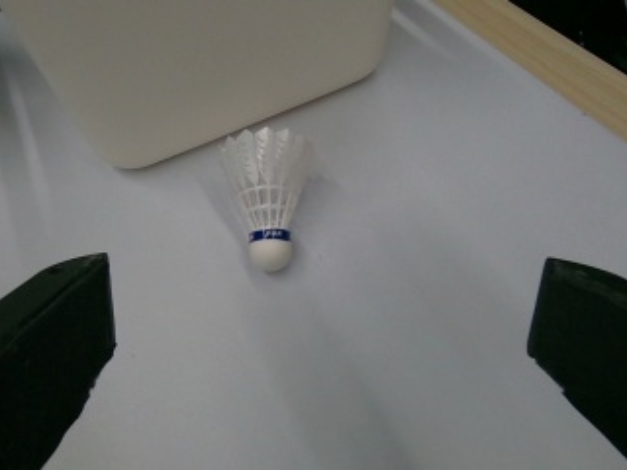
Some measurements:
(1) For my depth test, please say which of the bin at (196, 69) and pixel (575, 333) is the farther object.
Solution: bin at (196, 69)
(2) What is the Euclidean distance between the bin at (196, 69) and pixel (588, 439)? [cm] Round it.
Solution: 29
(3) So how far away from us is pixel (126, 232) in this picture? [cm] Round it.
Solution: 28
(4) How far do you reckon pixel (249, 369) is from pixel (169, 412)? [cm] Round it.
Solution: 5
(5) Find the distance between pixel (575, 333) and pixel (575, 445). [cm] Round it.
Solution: 18
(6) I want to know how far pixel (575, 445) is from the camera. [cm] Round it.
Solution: 22
